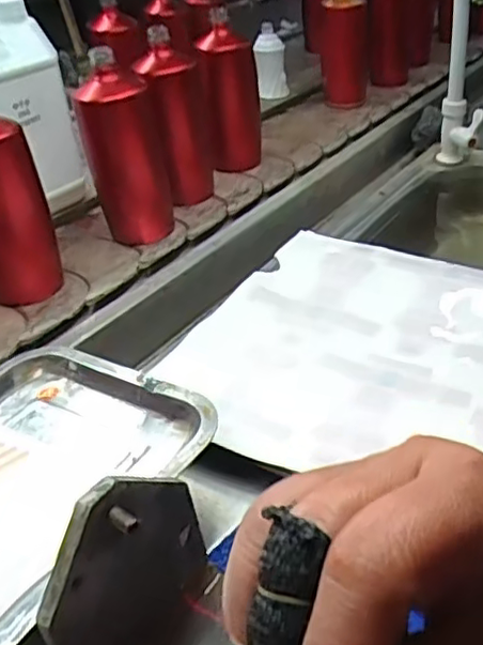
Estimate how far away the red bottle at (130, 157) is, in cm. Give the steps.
Opposite edges: (97, 46), (148, 245)
Actual size ≈ 23.4 cm
Size in pixels = √((148 − 97)² + (245 − 46)²) = 205 px
Focal length ≈ 670 px
Depth = focal length × actual size ÷ size in pixels = 670 × 23.4 ÷ 205 = 76.5 cm
